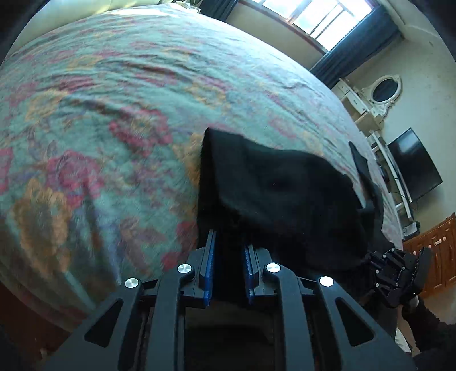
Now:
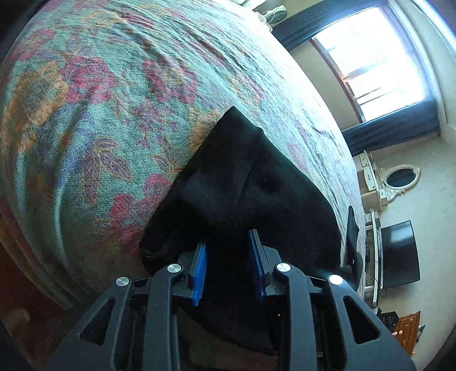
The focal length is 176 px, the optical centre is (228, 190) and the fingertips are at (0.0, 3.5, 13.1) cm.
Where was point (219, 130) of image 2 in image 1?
[210, 157]
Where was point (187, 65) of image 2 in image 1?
[147, 103]
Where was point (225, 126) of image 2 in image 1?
[213, 152]
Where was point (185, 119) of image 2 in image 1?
[175, 160]
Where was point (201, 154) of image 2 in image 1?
[208, 186]
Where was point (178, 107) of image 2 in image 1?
[163, 152]
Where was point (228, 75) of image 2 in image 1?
[186, 87]
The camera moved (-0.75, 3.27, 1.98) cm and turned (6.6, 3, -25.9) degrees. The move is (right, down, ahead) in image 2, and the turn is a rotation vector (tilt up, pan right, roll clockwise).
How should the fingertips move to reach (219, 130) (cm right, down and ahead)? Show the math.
Same point in image 1: (210, 157)
Lens distortion: small
Corrected for the turn = (210, 157) rotated by (-6.6, -3, 25.9) degrees = (213, 170)
Parallax in y = 170 − 130 = 40 px
Pixels from centre = 170 − 190 = -20 px
Depth = (focal length × move down − pixels from centre × move ahead) / parallax = (176 × 3.27 − (-20) × 1.98) / 40 = (575.52 − (-39.6)) / 40 = 615.12 / 40 = 15.4 cm
Right of the camera ≈ -0.8 cm
Down from the camera ≈ -5.6 cm
From the fingertips = (right, down, depth) − fingertips = (-0.8, -5.6, 15.4) − (0.0, 3.5, 13.1) = (-0.8, -9.1, 2.3) cm
Would the fingertips close on that exact spot? no
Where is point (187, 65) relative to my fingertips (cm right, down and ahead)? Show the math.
Same point in image 1: (147, 103)
Lens distortion: too large to triangulate
Depth by eye ≈ 17.6 cm
Right of the camera ≈ -5.1 cm
Down from the camera ≈ -15.9 cm
From the fingertips = (right, down, depth) − fingertips = (-5.1, -15.9, 17.6) − (0.0, 3.5, 13.1) = (-5.1, -19.4, 4.5) cm
Would the fingertips close on that exact spot? no
